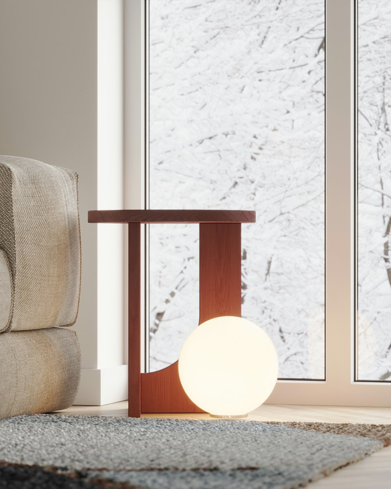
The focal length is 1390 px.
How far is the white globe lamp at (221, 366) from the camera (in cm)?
320.7
